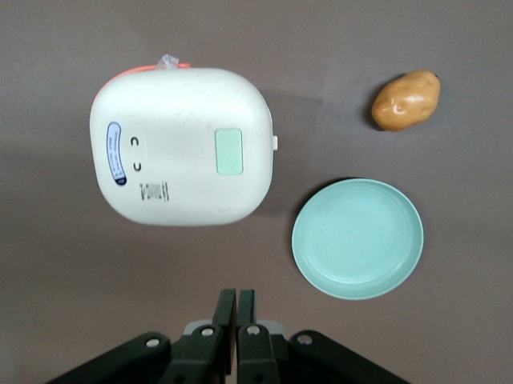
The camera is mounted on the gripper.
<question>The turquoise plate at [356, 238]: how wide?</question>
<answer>0.197 m.</answer>
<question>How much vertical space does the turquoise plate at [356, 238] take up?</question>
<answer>0.018 m.</answer>
